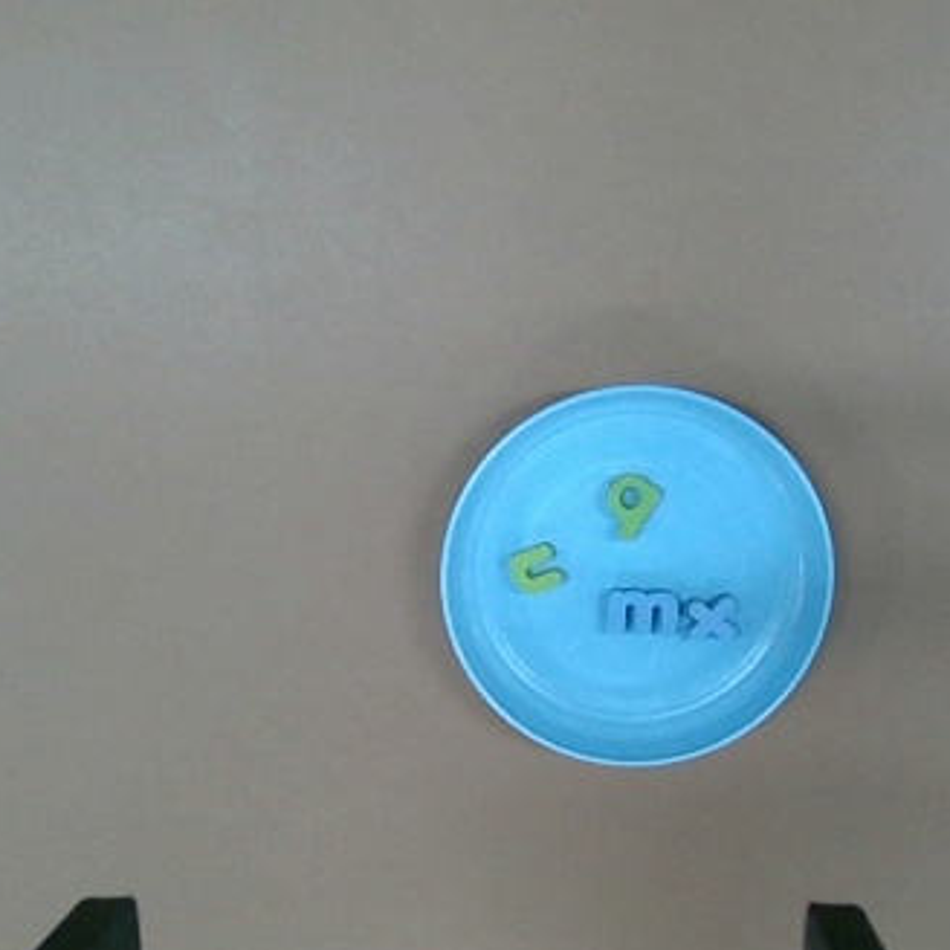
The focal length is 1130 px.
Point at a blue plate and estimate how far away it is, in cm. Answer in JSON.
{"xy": [638, 551], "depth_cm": 59.2}
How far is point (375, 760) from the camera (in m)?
0.62
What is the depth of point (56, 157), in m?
0.55
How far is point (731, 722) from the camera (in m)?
0.59
